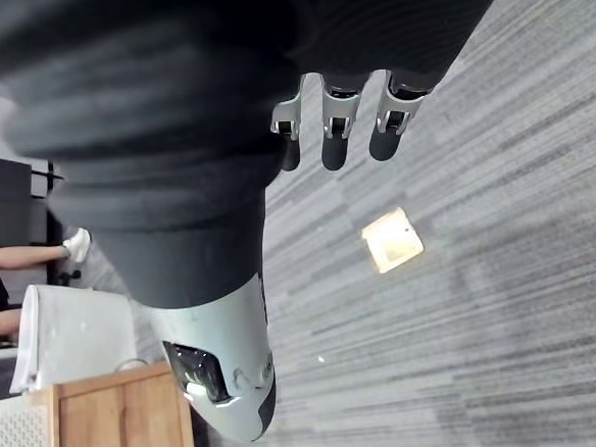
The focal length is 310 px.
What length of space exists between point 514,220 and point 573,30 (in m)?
0.33

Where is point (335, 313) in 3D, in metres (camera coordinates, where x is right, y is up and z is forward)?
(0.099, -0.242, 0.813)

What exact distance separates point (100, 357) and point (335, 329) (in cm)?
115.8

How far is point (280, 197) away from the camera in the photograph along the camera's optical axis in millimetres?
1014

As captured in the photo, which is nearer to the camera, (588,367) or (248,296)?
(248,296)

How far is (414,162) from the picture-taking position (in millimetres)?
698

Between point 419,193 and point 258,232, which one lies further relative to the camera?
point 419,193

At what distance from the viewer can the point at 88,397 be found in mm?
814

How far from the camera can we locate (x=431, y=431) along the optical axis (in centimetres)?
61.9

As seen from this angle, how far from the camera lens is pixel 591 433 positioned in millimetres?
457

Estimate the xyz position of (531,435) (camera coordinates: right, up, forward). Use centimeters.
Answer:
(40.1, -36.4, 50.9)

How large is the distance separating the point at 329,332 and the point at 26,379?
4.110 ft

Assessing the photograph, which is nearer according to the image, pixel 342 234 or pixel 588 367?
pixel 588 367

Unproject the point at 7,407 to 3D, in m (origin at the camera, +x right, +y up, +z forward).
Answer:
(-0.731, -0.464, 0.740)

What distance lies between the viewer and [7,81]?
0.04 metres

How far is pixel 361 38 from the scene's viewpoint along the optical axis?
2.53 inches

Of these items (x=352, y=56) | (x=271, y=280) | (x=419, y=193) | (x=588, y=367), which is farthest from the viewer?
(x=271, y=280)

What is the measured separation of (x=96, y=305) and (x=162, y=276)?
169.1 cm

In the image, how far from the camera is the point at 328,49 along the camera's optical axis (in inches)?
2.52

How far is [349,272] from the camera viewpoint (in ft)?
2.60

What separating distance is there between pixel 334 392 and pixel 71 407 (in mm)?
688

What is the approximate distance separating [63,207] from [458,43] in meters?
0.10

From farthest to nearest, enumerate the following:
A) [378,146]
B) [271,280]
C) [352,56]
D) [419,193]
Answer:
[271,280]
[419,193]
[378,146]
[352,56]
